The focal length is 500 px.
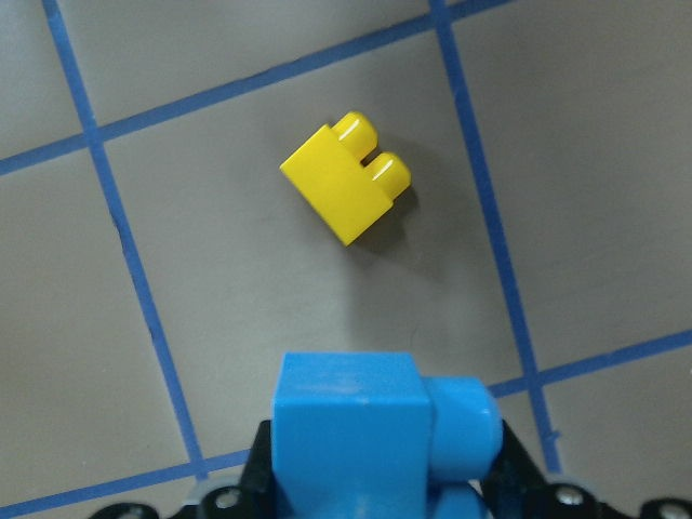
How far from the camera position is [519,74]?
0.315m

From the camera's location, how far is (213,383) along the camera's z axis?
0.352 m

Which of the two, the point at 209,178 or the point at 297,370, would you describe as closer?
the point at 297,370

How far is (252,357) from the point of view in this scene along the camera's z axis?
1.140 feet

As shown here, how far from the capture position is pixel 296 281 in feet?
1.114

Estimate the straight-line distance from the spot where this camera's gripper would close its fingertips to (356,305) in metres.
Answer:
0.181

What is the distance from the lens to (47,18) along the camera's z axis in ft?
1.079

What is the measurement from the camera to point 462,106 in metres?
0.320

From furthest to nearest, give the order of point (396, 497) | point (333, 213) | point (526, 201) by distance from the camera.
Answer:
point (526, 201)
point (333, 213)
point (396, 497)

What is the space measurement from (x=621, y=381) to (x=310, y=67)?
29.1 cm

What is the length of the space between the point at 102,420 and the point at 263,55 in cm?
27.8

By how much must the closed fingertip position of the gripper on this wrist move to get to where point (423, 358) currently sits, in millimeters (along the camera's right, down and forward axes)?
(38, 8, 180)

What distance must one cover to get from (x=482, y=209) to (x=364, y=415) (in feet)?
0.779

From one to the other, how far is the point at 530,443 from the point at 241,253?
236mm

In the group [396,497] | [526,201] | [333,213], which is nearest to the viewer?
[396,497]

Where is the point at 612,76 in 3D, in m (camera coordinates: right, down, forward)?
(0.164, -0.116, 0.312)

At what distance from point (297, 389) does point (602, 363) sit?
283 millimetres

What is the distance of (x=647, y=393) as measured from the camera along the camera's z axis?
13.15 inches

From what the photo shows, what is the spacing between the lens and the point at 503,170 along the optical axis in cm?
32.3

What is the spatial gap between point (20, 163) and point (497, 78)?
323 mm

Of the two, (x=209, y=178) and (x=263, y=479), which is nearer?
(x=263, y=479)

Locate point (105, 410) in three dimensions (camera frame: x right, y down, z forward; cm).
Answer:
(-17.4, 10.7, 35.9)

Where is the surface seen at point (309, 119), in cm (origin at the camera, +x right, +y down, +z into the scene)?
(-2.5, -9.3, 32.7)

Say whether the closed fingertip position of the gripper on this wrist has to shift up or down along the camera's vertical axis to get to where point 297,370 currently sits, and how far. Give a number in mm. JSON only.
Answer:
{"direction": "up", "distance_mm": 29}

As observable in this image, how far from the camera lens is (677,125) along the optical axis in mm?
313

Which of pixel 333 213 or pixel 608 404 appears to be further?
pixel 608 404

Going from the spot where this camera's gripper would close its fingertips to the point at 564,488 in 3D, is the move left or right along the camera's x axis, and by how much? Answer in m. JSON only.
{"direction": "right", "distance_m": 0.037}
